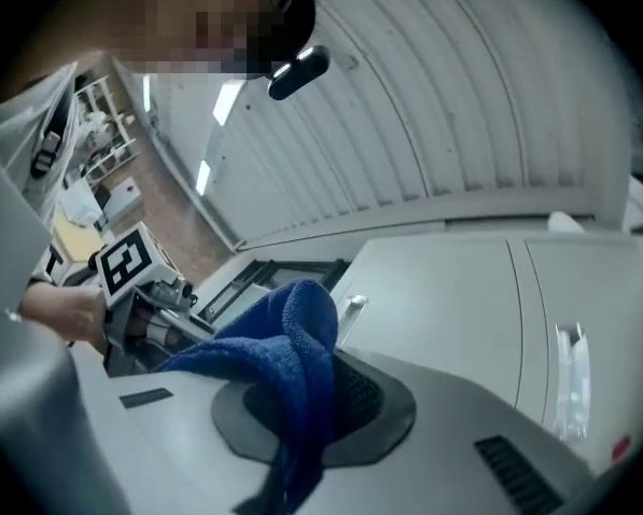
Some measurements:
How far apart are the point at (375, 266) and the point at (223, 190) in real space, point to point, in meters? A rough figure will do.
3.75

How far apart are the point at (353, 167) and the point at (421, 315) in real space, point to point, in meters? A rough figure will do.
1.46

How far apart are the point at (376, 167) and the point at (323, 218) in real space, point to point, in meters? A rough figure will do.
0.92

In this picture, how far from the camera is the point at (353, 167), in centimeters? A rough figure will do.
134

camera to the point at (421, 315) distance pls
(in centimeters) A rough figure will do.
19

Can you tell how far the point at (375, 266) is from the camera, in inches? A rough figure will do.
12

